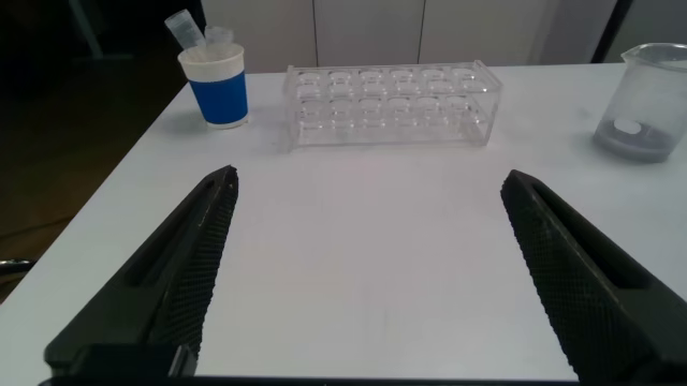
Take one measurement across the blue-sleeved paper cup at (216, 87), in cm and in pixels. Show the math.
True size ≈ 6.3 cm
Opposite edges: (192, 89), (245, 85)
Apparent size = sqrt((245 - 192)^2 + (89 - 85)^2) = 53 px
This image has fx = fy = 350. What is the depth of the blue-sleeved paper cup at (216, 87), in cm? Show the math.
Depth = focal length * true size / apparent size = 350 * 6.3 / 53 = 41.6 cm
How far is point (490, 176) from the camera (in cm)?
37.0
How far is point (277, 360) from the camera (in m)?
0.229
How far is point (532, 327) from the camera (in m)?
0.241
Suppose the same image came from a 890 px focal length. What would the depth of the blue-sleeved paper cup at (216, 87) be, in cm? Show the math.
Depth = focal length * true size / apparent size = 890 * 6.3 / 53 = 105.8 cm
